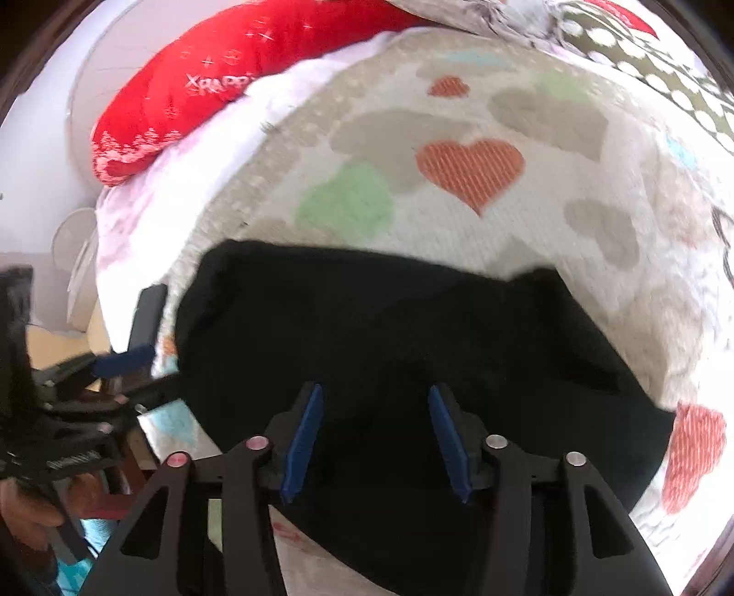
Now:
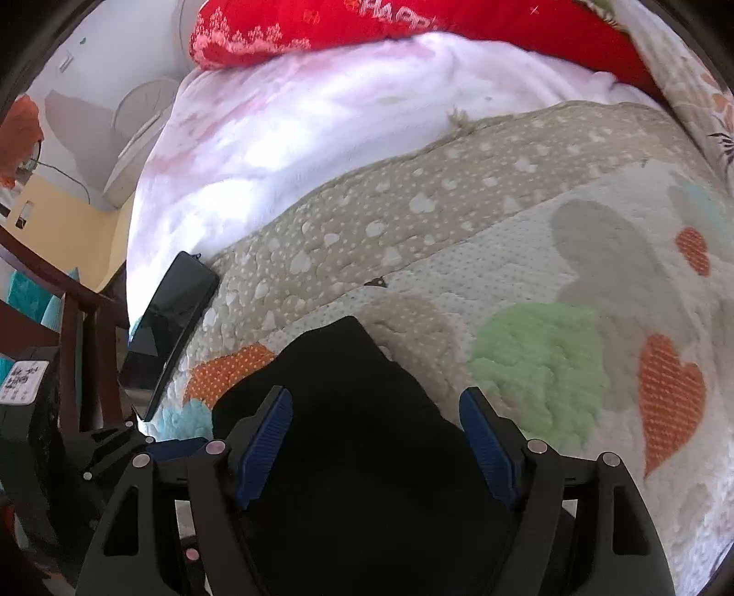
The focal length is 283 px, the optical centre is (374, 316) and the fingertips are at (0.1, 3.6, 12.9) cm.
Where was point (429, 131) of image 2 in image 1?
[254, 145]
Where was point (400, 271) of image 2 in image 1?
[252, 214]
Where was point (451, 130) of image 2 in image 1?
[266, 136]
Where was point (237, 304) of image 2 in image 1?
[180, 289]
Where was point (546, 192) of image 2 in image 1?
[324, 131]
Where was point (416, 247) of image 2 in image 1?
[257, 199]
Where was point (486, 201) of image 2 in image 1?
[289, 157]
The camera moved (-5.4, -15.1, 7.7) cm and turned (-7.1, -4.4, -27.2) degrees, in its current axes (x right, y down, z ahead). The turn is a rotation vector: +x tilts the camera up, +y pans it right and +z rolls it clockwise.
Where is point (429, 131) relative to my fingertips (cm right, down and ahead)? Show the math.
Same point in image 1: (254, 145)
Lens distortion: too large to triangulate
Depth ≈ 20.1 cm
Right of the camera ≈ 4.7 cm
Down from the camera ≈ -15.8 cm
Offset = (right, down, depth) − fingertips = (4.7, -15.8, 20.1) − (0.1, 3.6, 12.9) = (4.6, -19.4, 7.2) cm
Between the fingers? no
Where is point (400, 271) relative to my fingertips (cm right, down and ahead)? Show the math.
Same point in image 1: (252, 214)
Lens distortion: too large to triangulate
Depth ≈ 17.4 cm
Right of the camera = (x − centre x) × depth ÷ focal length = (400 − 374) × 17.4 ÷ 283 = 1.6 cm
Down from the camera = (y − centre y) × depth ÷ focal length = (271 − 316) × 17.4 ÷ 283 = -2.8 cm
Offset = (right, down, depth) − fingertips = (1.6, -2.8, 17.4) − (0.1, 3.6, 12.9) = (1.5, -6.4, 4.5) cm
Between the fingers? no
